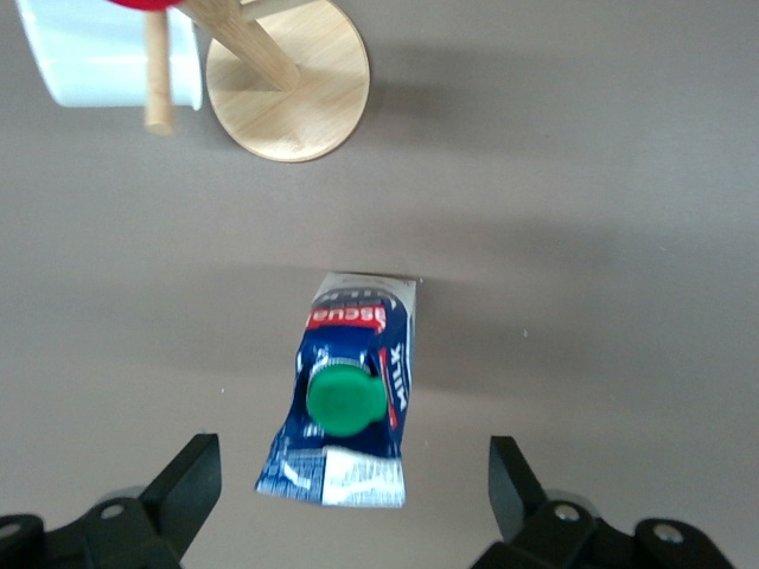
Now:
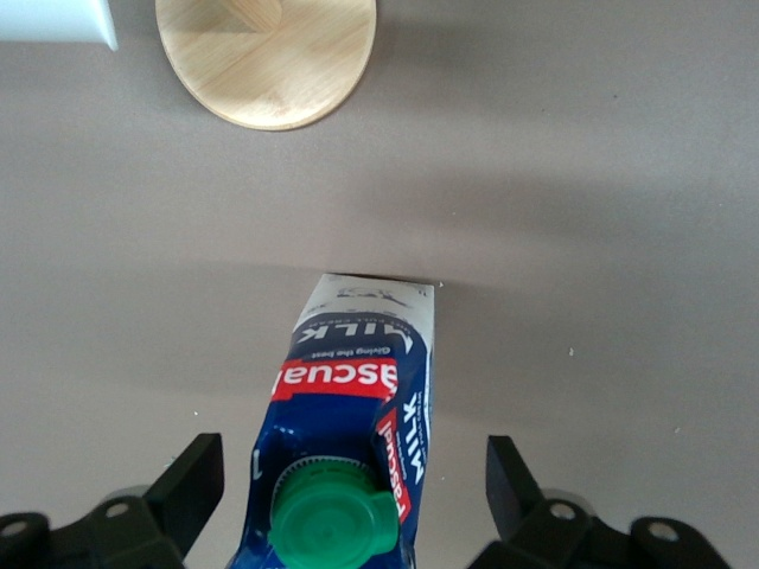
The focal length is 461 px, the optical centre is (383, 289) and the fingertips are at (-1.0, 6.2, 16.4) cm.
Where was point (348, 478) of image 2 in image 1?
[355, 370]
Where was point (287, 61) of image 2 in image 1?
[303, 111]
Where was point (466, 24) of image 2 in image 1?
[436, 84]
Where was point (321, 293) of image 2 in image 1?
[329, 282]
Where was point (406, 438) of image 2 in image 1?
[393, 374]
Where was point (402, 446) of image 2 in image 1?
[390, 379]
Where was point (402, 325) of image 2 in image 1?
[390, 294]
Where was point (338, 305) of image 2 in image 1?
[344, 284]
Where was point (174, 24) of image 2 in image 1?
[219, 85]
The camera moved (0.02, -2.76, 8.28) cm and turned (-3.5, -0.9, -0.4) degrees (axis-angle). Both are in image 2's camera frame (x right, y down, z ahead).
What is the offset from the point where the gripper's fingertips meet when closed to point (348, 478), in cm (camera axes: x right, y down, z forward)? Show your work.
Match in image 1: (355, 370)
Lens distortion: small
Without the rotation = (355, 370) rotated by (3.5, 0.9, 0.4) degrees = (362, 341)
Disparity in y = 341 − 478 = -137 px
Pixels from centre = 341 − 289 = 52 px
Depth = (focal length × move down − pixels from centre × move ahead) ÷ disparity = (461 × (-2.76) − 52 × 8.28) ÷ (-137) = (-1272.36 − 430.56) ÷ (-137) = -1702.92 ÷ (-137) = 12.4 cm
Right of the camera = (x − centre x) × depth ÷ focal length = (348 − 383) × 12.4 ÷ 461 = -0.9 cm
Down from the camera = (y − centre y) × depth ÷ focal length = (478 − 289) × 12.4 ÷ 461 = 5.1 cm
Offset = (right, down, depth) − fingertips = (-0.9, 5.1, 12.4) − (-1.0, 6.2, 16.4) = (0.1, -1.1, -4.0) cm
Between the fingers? maybe
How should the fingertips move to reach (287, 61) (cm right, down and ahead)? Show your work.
Match in image 1: (303, 111)
Lens distortion: small
Without the rotation = (303, 111) rotated by (3.5, 0.9, 0.4) degrees = (310, 78)
Disparity in x = 310 − 287 = 23 px
Pixels from centre = 310 − 383 = -73 px
Depth = (focal length × move right − pixels from centre × move ahead) ÷ disparity = (461 × 0.02 − (-73) × 8.28) ÷ 23 = (9.22 − (-604.44)) ÷ 23 = 613.66 ÷ 23 = 26.7 cm
Right of the camera ≈ -5.6 cm
Down from the camera ≈ -13.4 cm
Offset = (right, down, depth) − fingertips = (-5.6, -13.4, 26.7) − (-1.0, 6.2, 16.4) = (-4.6, -19.6, 10.3) cm
Between the fingers? no
